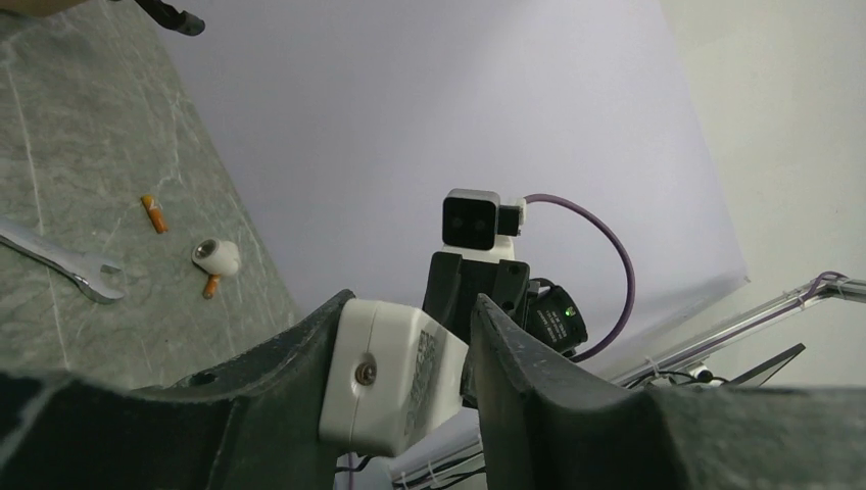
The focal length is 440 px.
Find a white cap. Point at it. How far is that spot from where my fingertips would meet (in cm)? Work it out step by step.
Where the fingertips would meet: pixel (413, 299), depth ~ 14.9 cm
White cap: pixel (218, 258), depth ~ 52.5 cm
Forward = object depth - fingertip depth = 52.5 - 14.9 = 37.6 cm
Right of the fingertips ~ -25.0 cm
Down from the fingertips ~ -0.4 cm
Total distance = sqrt(forward**2 + right**2 + down**2) = sqrt(37.6**2 + (-25.0)**2 + (-0.4)**2) = 45.2 cm
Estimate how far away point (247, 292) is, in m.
0.624
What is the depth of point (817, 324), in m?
0.892
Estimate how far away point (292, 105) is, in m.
0.787
